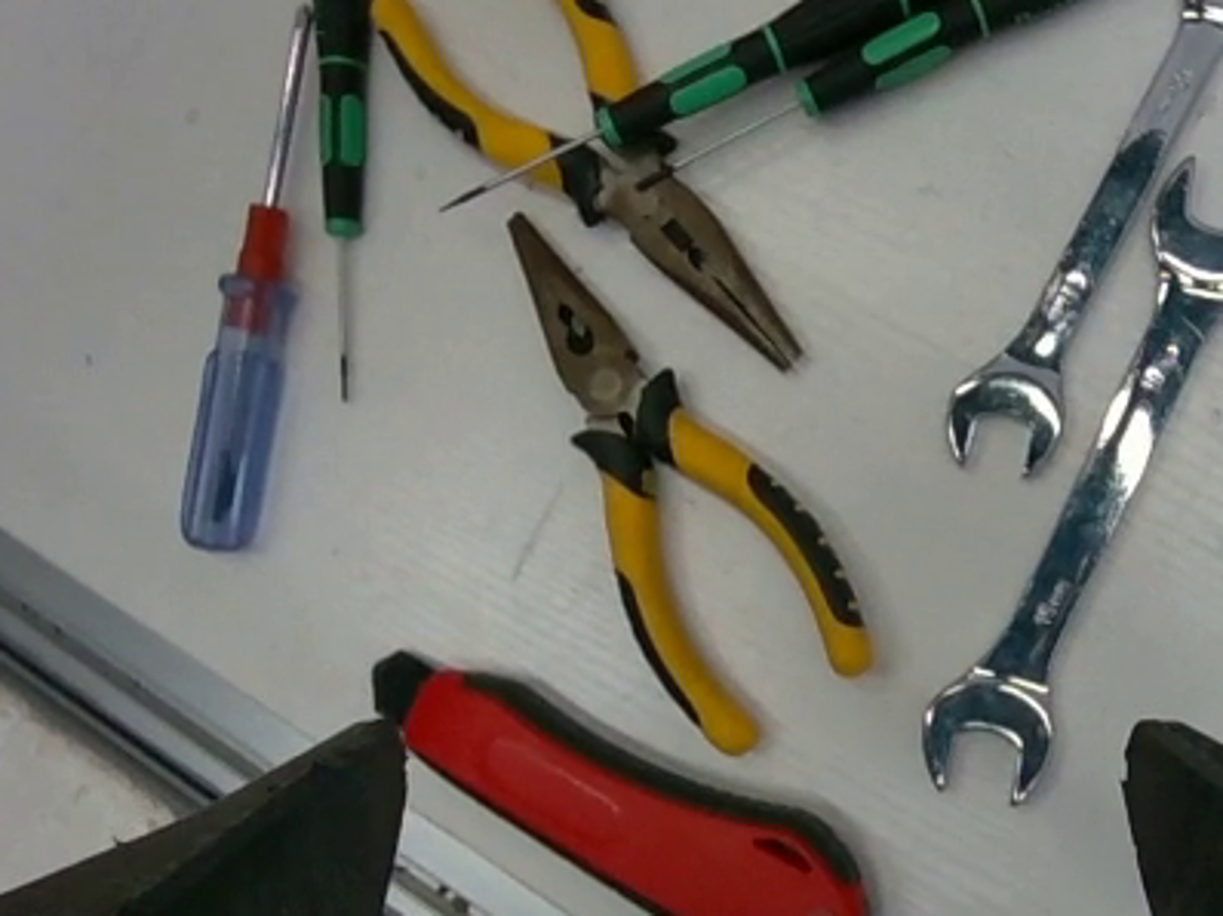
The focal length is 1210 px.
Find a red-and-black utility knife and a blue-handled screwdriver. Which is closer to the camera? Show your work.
Red-and-black utility knife: pixel (748, 874), depth ≈ 30.1 cm
Blue-handled screwdriver: pixel (256, 299), depth ≈ 35.3 cm
Compare the depths: 30.1 < 35.3
Closer: red-and-black utility knife
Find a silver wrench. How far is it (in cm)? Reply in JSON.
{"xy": [1221, 4], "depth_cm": 30.0}
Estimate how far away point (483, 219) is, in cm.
34.9
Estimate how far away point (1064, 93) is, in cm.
31.0
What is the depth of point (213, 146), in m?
0.374
